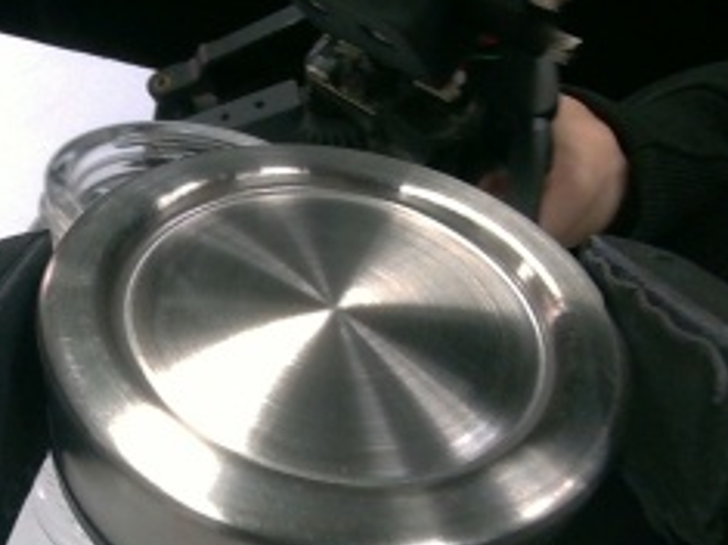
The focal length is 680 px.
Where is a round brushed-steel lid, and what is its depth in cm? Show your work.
Location: (329, 332)
Opposite edges: (57, 394), (618, 394)
Apparent span = 618 - 57 = 561 px
True span ≈ 6.5 cm
Distance from the camera = focal length · true span / apparent span = 680 · 6.5 / 561 = 7.9 cm
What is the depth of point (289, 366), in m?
0.080
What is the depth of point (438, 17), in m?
0.122
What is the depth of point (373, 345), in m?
0.083
